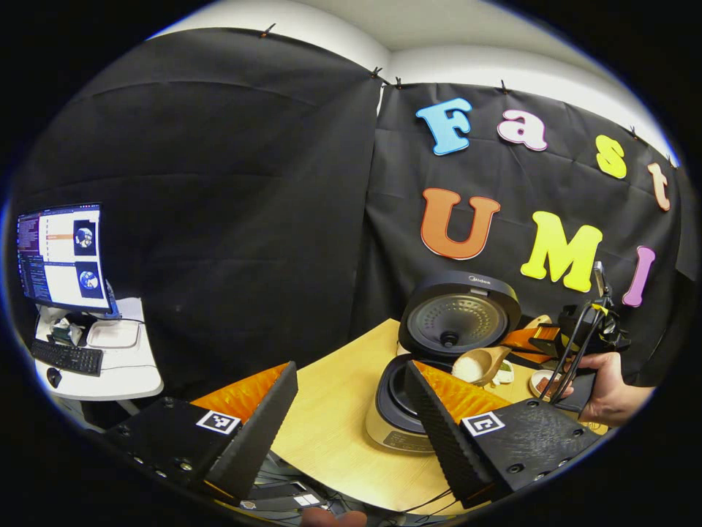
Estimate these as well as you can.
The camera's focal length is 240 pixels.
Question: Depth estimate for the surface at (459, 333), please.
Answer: about 16.2 in

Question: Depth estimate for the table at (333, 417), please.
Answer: about 15.6 in

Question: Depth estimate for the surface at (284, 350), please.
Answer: about 36.9 in

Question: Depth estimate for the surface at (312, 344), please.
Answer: about 40.7 in

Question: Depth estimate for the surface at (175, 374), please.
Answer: about 23.9 in

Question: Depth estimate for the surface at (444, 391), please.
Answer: about 3.9 in

